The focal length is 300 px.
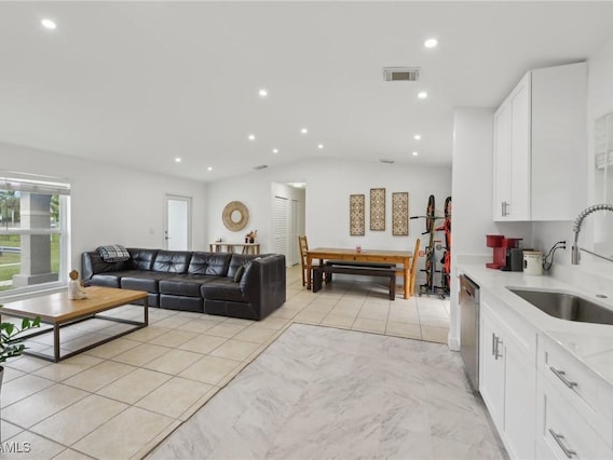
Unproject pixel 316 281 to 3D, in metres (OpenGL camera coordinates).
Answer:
(0.19, -0.96, -5.54)

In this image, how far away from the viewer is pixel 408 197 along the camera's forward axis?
20.5 ft

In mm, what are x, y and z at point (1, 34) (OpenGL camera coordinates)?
(-2205, 1416, -2094)

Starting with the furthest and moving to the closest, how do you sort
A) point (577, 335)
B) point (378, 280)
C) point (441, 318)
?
point (378, 280) > point (441, 318) > point (577, 335)

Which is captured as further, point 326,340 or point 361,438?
point 326,340

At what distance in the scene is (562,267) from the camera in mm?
2304

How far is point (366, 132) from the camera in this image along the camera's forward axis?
4.54 metres

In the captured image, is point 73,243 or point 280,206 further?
point 280,206

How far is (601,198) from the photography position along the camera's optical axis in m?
1.93

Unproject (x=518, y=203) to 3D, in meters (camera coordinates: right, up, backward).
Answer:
(1.69, 0.21, -2.39)

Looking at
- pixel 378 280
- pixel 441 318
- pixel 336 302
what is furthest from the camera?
pixel 378 280

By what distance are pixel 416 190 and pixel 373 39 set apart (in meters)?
4.44

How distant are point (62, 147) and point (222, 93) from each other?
304 cm

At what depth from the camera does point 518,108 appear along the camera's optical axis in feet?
7.91

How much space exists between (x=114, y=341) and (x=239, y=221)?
194 inches

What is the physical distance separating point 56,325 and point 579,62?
471 centimetres

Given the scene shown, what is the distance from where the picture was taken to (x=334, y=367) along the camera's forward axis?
2.63 m

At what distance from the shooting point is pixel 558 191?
85.2 inches

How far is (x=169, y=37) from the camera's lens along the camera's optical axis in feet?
7.42

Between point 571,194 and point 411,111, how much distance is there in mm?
1898

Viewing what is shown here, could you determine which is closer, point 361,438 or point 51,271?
point 361,438

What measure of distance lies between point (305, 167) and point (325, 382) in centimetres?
538

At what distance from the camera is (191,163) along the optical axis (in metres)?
6.23
